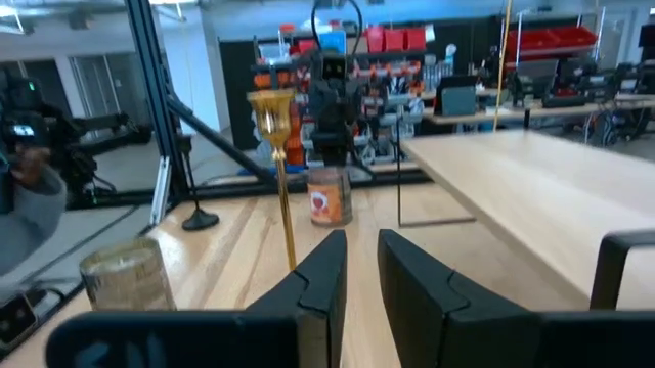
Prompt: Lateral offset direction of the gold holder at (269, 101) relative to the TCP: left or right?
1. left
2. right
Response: 1

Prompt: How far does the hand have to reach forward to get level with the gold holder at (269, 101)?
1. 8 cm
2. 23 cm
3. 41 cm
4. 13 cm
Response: 4

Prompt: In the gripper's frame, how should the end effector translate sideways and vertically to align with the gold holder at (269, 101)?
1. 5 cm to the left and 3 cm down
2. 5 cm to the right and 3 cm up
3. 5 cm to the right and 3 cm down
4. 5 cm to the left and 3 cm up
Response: 4

